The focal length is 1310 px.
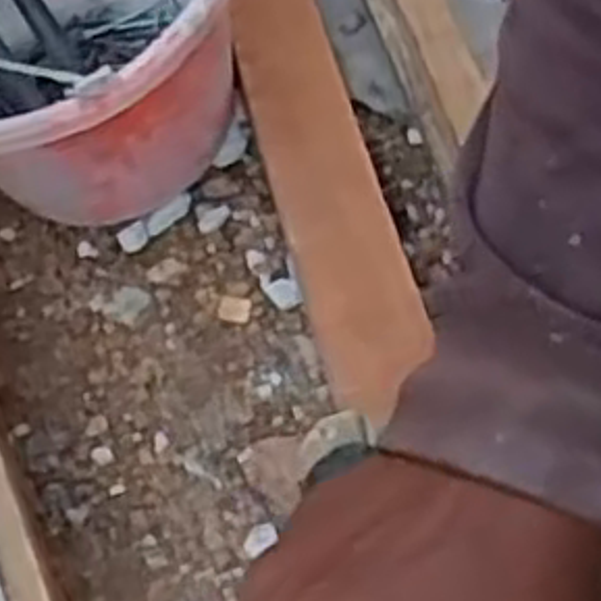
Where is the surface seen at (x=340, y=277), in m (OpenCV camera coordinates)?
(0.022, -0.013, 0.720)

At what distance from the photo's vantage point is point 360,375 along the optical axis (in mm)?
687

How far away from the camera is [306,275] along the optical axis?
28.52 inches

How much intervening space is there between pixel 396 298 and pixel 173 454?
0.489ft

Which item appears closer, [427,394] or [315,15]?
[427,394]

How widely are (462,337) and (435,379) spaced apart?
1.3cm

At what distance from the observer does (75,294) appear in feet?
2.591

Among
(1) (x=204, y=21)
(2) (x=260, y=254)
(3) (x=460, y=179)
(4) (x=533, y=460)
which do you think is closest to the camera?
(4) (x=533, y=460)

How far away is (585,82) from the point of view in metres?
0.342

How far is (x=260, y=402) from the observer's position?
73.4cm

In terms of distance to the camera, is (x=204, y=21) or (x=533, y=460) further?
(x=204, y=21)

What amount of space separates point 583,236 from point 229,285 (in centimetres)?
45.6

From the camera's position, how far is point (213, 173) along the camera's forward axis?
0.819 m

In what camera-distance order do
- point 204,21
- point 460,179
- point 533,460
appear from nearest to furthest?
point 533,460
point 460,179
point 204,21

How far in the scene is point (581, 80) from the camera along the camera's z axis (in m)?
0.343

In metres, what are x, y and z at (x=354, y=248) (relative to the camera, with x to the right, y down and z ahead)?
(0.030, -0.029, 0.730)

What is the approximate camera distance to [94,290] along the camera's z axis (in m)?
0.789

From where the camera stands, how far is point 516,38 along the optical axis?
36.0 centimetres

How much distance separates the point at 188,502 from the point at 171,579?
0.043m

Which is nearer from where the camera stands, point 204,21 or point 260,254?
point 204,21

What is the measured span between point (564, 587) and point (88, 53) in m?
0.601

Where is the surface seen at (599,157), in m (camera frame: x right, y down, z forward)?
(0.077, -0.037, 0.340)

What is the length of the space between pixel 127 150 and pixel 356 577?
45.2cm
